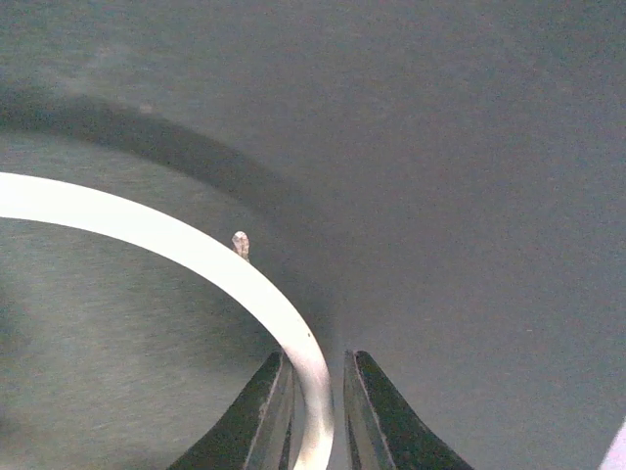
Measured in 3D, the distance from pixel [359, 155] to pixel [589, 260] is 9 centimeters.
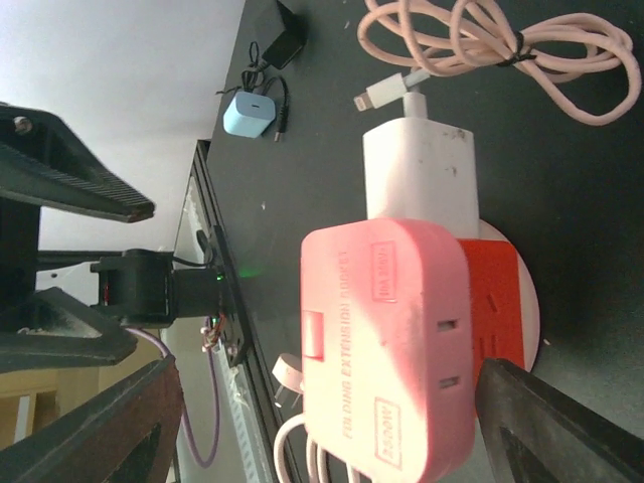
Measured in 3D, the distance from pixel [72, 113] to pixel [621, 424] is 72 centimeters.
